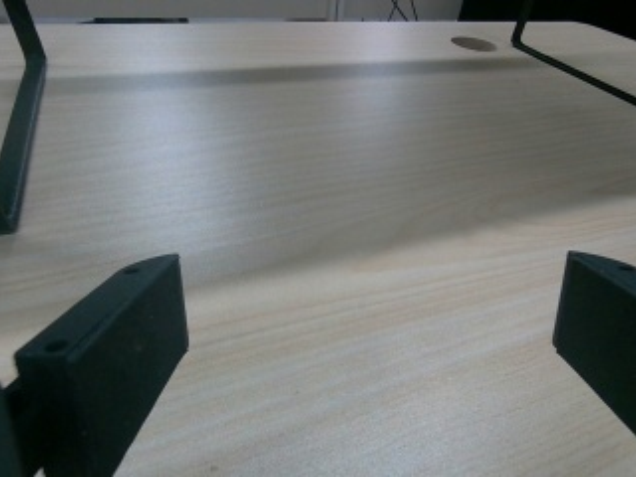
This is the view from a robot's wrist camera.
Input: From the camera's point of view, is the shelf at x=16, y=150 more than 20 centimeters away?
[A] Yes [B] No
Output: A
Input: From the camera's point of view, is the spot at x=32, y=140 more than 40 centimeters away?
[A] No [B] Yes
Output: A
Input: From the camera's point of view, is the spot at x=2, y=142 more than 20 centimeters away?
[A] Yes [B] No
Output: A
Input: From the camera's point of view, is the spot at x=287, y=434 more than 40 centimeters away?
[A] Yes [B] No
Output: B
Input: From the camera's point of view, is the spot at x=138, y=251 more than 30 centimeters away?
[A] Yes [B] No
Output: B
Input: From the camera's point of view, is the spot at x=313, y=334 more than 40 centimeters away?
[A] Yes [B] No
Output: B
